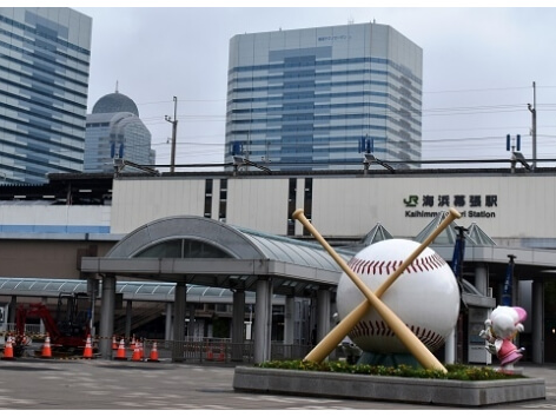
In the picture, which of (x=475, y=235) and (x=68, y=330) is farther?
(x=475, y=235)

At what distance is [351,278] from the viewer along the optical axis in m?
21.0

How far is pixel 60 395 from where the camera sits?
18617mm

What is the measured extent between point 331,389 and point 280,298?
147 feet

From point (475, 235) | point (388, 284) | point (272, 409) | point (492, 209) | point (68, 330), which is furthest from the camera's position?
point (492, 209)

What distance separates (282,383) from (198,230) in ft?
53.4

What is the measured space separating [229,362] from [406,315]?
61.4 ft

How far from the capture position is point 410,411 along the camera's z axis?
1680 cm

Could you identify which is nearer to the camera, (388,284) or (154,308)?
(388,284)

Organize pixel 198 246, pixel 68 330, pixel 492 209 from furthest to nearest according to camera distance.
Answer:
pixel 492 209 > pixel 68 330 > pixel 198 246

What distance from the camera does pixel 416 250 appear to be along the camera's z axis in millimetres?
21007

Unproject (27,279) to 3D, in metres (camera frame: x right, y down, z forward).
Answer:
(-17.08, 4.86, 68.01)

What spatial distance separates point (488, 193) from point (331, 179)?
433 inches

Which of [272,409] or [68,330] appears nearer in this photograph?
[272,409]

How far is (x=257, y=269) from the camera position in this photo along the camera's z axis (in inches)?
1364

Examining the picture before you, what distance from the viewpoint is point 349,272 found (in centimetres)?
2121

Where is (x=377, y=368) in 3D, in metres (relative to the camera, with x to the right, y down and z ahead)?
(1.97, 3.16, 19.91)

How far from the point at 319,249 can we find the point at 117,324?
34.7 m

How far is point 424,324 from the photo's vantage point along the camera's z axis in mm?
21137

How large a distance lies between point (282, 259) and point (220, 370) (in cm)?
627

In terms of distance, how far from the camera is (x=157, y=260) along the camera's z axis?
118 ft

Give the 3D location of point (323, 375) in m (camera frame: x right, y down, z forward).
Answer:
(0.89, 3.29, 19.81)

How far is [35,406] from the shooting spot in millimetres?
15739
